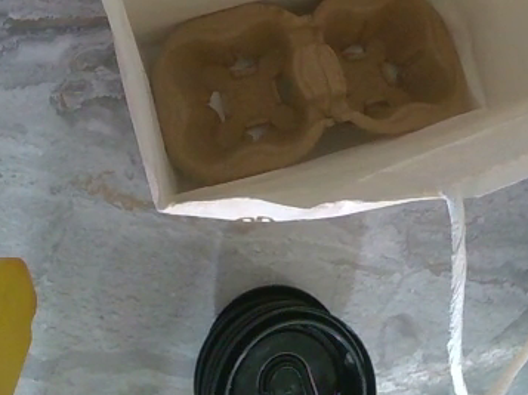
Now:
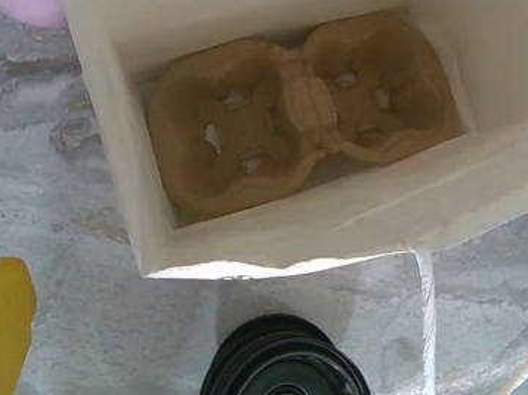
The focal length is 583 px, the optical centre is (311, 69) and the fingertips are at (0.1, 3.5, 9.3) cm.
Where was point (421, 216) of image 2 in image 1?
[447, 168]
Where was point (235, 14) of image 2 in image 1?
out of view
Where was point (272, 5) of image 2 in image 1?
out of view
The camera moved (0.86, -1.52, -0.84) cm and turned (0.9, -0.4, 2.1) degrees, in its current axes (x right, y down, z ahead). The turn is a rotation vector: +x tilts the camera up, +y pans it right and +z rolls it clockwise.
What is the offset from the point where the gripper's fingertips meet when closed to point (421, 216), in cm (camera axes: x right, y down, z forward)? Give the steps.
In image 1: (447, 168)
Lens distortion: small
With the camera's turn undone = (447, 168) rotated by (-0.9, 0.4, -2.1) degrees = (455, 172)
Disparity in y = 172 − 216 = -44 px
Pixels from centre = 172 − 69 = 103 px
Depth = (focal length × move down − pixels from centre × move ahead) / disparity = (583 × (-1.52) − 103 × (-0.84)) / (-44) = (-886.16 − (-86.52)) / (-44) = -799.64 / (-44) = 18.2 cm
Right of the camera = (x − centre x) × depth / focal length = (421 − 311) × 18.2 / 583 = 3.4 cm
Down from the camera = (y − centre y) × depth / focal length = (216 − 69) × 18.2 / 583 = 4.6 cm
From the fingertips = (right, down, depth) − fingertips = (3.4, 4.6, 18.2) − (0.1, 3.5, 9.3) = (3.3, 1.1, 8.9) cm
Between the fingers? no
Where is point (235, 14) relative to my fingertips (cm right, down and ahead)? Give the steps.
In image 1: out of view, so can't triangulate
Estimated depth ≈ 33.1 cm
Right of the camera = (x − centre x) × depth / focal length = (235 − 311) × 33.1 / 583 = -4.3 cm
Down from the camera = (y − centre y) × depth / focal length = (14 − 69) × 33.1 / 583 = -3.1 cm
From the fingertips = (right, down, depth) − fingertips = (-4.3, -3.1, 33.1) − (0.1, 3.5, 9.3) = (-4.4, -6.6, 23.8) cm
Between the fingers? no
